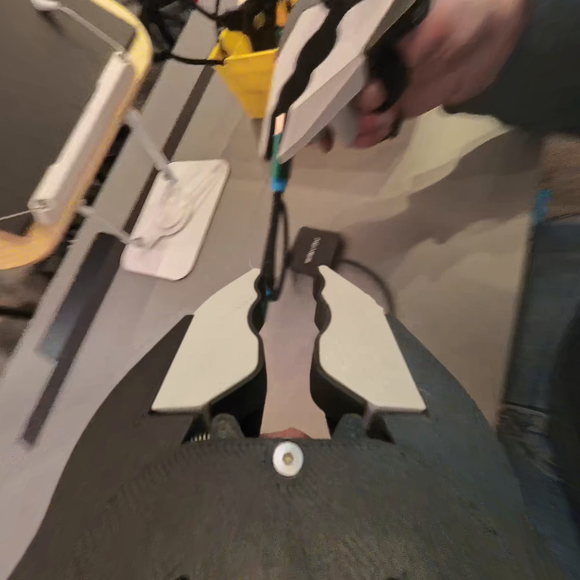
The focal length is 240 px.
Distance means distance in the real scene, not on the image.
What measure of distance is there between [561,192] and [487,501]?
4.179 ft

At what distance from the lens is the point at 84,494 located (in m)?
0.05

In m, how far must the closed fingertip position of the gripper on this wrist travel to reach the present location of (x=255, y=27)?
0.41

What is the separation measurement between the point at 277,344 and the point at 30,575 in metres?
0.27

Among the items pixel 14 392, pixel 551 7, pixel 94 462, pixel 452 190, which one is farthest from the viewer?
pixel 14 392

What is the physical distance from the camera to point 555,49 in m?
0.18

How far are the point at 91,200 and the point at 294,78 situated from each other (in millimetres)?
2299

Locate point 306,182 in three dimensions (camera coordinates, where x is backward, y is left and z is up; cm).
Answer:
(-35.9, -2.5, 15.9)

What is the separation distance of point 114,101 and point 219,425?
1.243ft

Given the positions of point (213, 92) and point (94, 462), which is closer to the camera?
point (94, 462)

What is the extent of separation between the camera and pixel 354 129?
0.583 ft

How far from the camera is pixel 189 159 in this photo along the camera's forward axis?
47.2 cm

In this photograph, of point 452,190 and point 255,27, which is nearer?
point 452,190

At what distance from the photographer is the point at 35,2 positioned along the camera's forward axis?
259 millimetres

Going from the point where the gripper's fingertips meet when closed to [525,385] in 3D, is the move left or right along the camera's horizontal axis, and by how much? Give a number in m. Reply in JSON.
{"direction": "right", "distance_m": 0.224}

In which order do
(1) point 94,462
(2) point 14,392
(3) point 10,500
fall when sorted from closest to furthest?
(1) point 94,462 → (3) point 10,500 → (2) point 14,392

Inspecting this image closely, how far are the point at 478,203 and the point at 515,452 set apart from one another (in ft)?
0.81

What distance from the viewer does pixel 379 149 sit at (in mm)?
333

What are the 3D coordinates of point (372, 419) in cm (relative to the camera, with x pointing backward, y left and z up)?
(-6.2, -2.1, -3.3)

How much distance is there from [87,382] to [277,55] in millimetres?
504

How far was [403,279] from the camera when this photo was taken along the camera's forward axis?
0.904 ft

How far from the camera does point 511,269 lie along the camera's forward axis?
24.3 centimetres

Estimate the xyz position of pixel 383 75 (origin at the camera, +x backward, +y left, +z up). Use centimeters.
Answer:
(-14.7, -5.6, 12.9)

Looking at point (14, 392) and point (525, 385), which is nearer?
point (525, 385)

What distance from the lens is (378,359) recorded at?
2.93 inches

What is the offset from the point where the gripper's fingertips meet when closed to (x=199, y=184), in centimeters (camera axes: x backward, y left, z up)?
(-29.4, 16.3, 18.0)

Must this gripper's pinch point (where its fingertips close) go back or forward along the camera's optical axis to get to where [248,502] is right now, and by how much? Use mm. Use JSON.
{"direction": "back", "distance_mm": 100}
